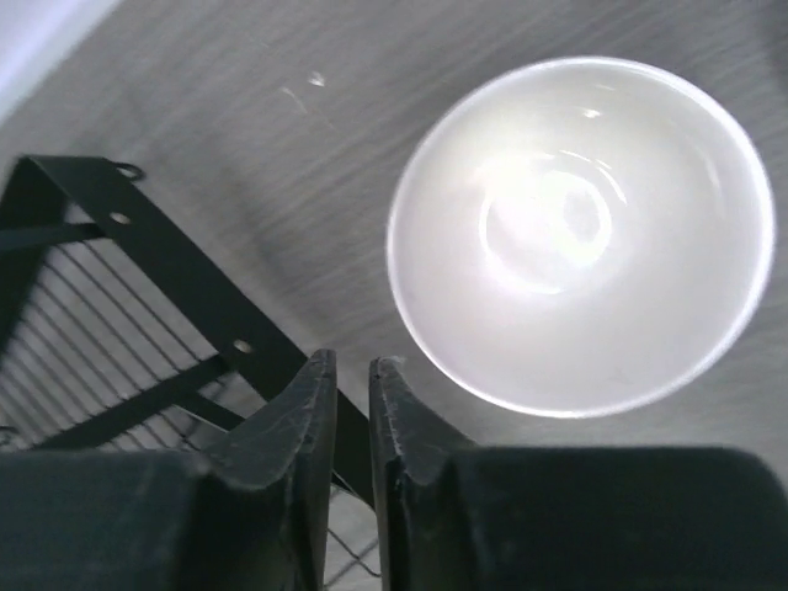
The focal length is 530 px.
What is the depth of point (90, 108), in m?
0.334
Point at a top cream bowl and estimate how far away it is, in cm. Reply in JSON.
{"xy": [580, 233], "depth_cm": 22.3}
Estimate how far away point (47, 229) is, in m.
0.243
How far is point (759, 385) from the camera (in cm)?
22.9
